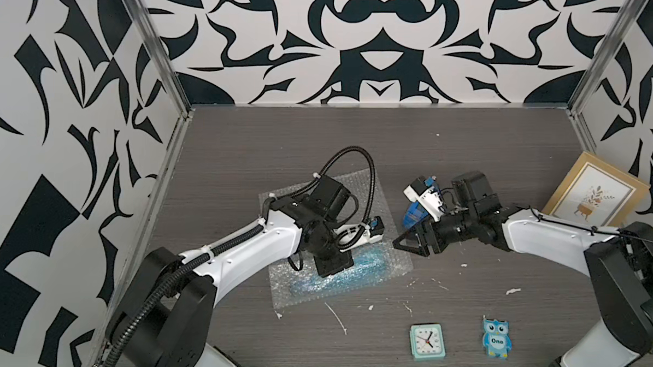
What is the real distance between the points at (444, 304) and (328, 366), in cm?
26.6
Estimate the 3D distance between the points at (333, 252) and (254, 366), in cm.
27.8
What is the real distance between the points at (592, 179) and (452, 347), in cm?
46.9
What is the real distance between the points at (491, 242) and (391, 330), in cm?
29.7
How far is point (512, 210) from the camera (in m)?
0.696
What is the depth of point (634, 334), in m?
0.473
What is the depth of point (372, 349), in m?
0.815
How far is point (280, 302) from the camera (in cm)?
84.2
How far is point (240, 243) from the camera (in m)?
0.525
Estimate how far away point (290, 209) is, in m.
0.641
